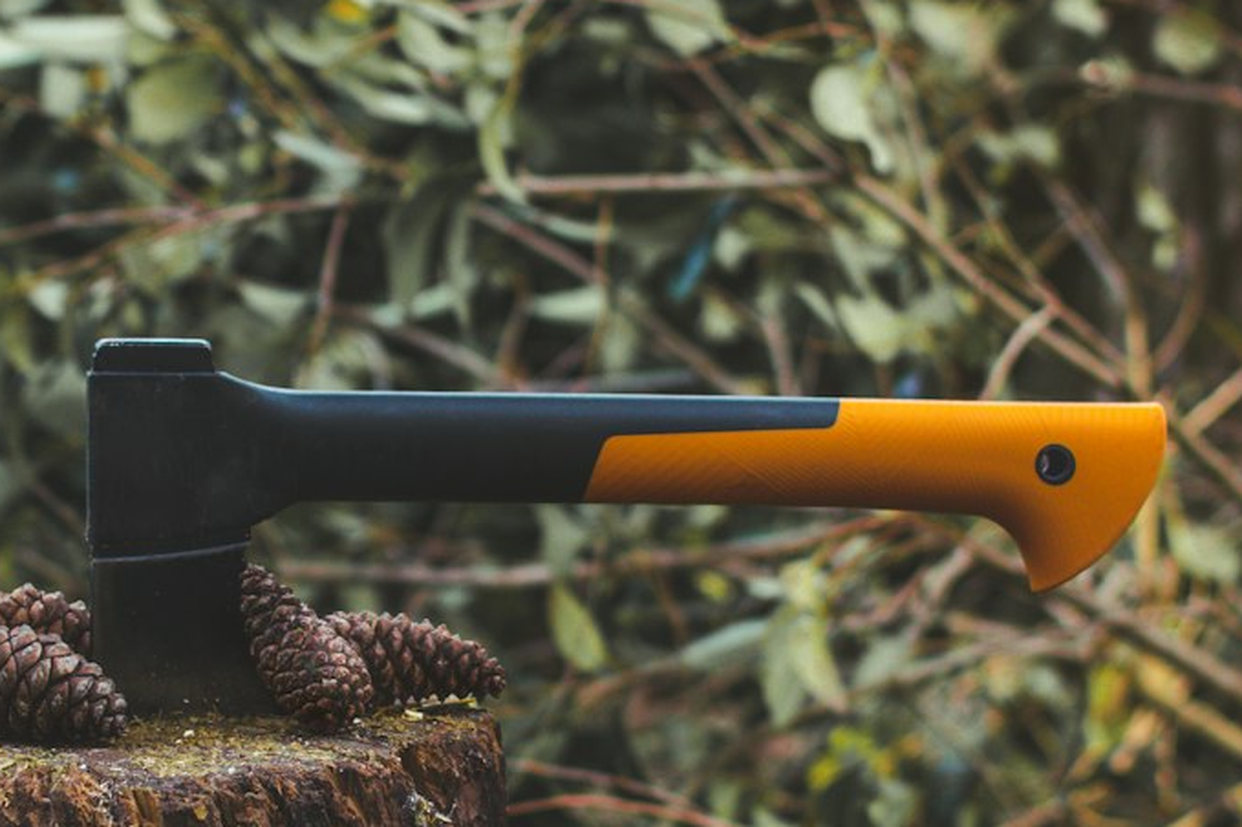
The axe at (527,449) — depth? approximately 99.1 centimetres
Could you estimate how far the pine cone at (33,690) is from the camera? approximately 94.0 centimetres
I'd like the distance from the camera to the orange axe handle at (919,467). approximately 101.9 centimetres
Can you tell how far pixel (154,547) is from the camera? approximately 97.2 centimetres
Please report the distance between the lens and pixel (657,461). approximately 100.0 centimetres
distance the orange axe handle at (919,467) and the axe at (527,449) approximately 14.3 centimetres
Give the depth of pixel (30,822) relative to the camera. approximately 90.1 centimetres
